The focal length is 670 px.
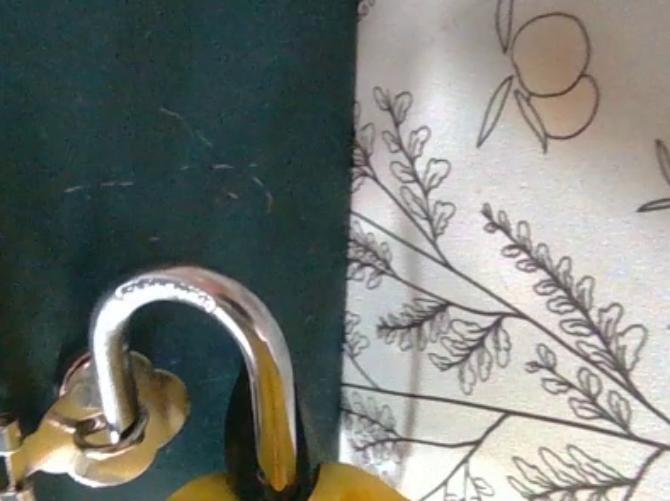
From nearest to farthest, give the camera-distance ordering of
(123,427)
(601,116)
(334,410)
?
(601,116) < (123,427) < (334,410)

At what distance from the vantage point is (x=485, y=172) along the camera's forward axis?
8.4 cm

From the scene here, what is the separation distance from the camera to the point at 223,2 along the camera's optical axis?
90 millimetres

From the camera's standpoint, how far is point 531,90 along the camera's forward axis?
2.99 inches

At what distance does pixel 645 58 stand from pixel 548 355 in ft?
0.117

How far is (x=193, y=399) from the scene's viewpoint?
10.5 cm

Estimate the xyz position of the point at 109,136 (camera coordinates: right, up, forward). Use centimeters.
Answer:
(-3.0, 1.5, 8.6)

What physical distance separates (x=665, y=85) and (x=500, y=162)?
0.021 meters

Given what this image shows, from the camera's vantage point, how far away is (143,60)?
86 mm

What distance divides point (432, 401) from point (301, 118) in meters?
0.047

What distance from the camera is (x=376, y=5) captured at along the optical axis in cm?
9.2

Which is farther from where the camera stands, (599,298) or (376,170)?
(376,170)

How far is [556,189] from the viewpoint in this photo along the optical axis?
0.250 ft

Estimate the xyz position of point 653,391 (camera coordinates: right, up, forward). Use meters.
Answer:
(0.033, -0.015, 0.073)

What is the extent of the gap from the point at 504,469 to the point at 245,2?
2.90 inches

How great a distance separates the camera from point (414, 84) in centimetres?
9.0

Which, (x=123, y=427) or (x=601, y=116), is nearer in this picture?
(x=601, y=116)

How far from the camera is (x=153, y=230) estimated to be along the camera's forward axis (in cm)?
9.3

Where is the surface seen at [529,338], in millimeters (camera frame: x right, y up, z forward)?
(24, -11, 84)

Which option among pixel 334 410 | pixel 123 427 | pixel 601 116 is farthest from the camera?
pixel 334 410

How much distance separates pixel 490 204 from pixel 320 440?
60mm

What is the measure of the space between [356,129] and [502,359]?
0.039 meters

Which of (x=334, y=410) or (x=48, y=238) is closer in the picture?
(x=48, y=238)
